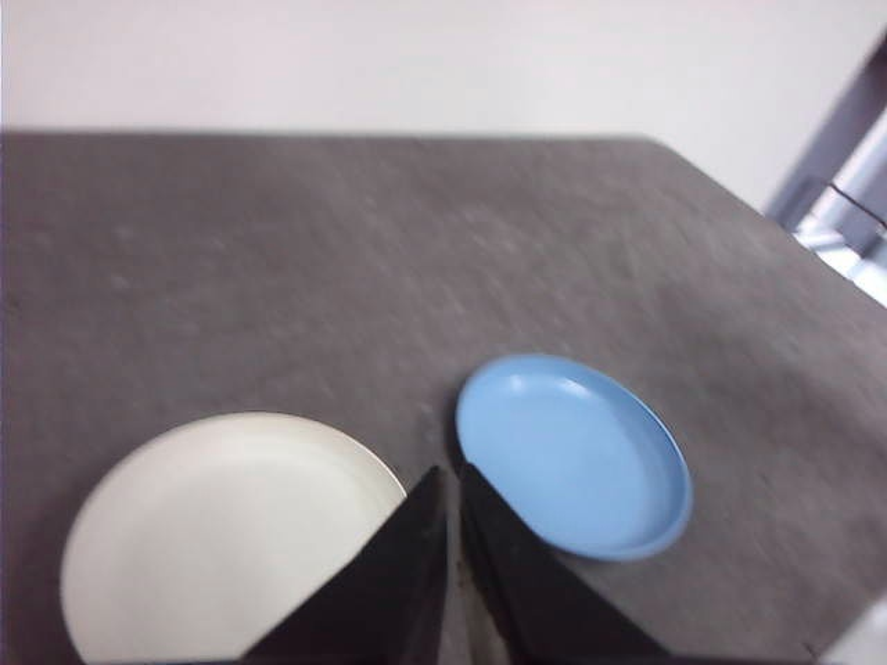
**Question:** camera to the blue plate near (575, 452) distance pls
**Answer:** Looks like 53.4cm.

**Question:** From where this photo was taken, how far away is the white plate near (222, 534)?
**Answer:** Roughly 40.4cm.

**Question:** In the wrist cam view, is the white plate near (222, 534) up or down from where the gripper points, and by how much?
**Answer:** Shift 19.1cm down to line up.

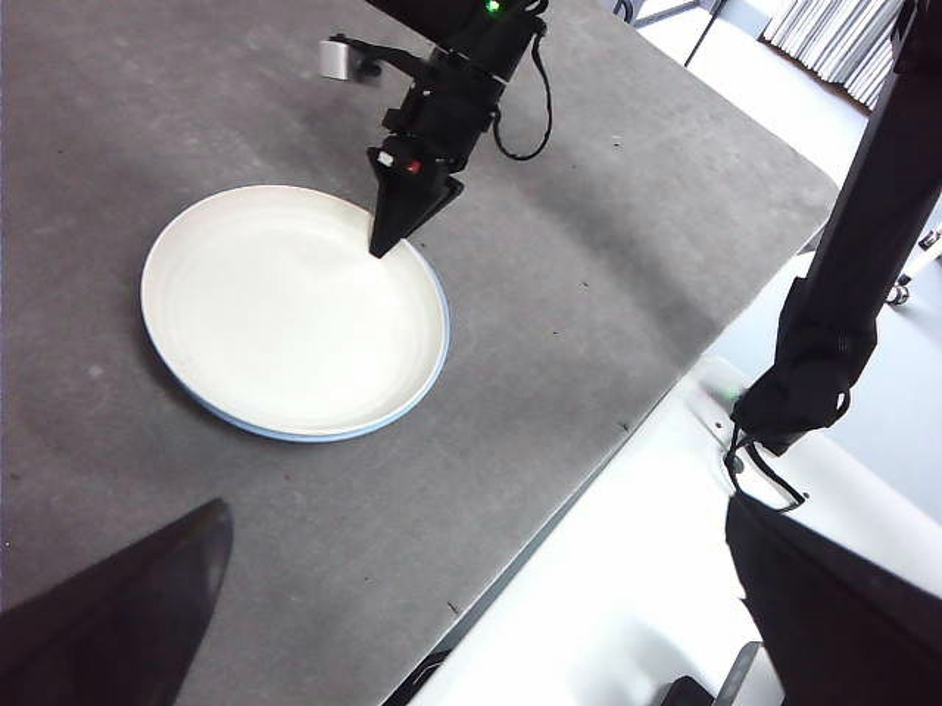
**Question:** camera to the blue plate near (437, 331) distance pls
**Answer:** Looks like 54.8cm.

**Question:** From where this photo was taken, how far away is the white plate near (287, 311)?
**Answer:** Roughly 51.9cm.

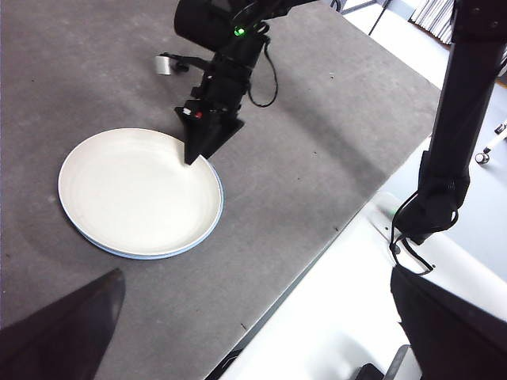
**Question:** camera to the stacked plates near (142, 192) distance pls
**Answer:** Looks like 49.7cm.

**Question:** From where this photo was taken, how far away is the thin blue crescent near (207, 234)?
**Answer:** Roughly 47.7cm.

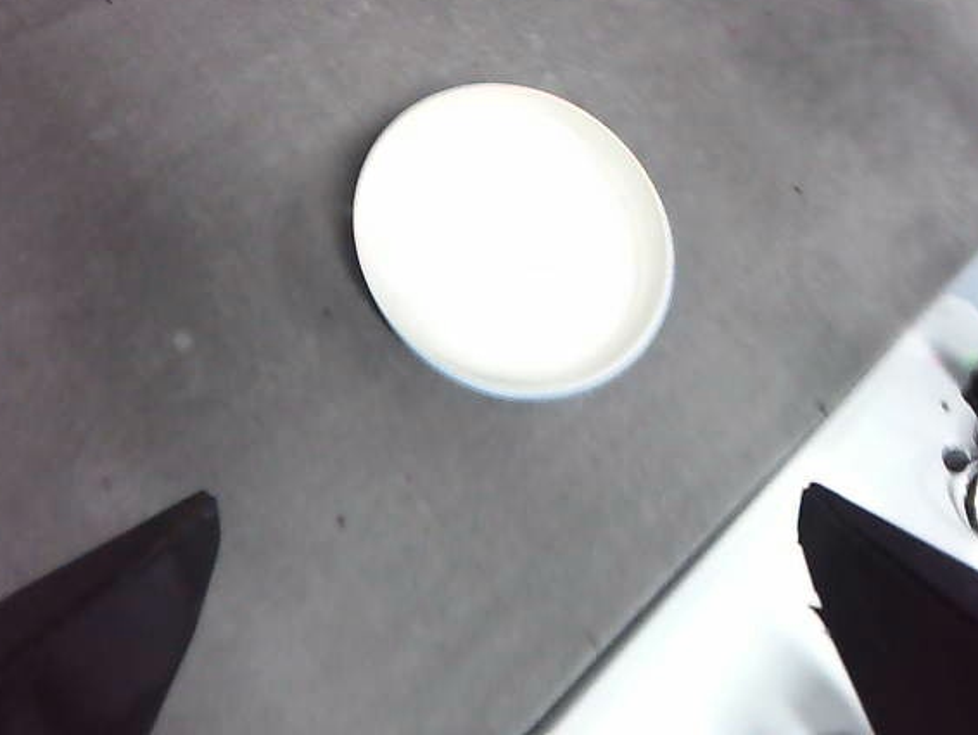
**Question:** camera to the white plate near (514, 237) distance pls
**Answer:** Looks like 50.5cm.

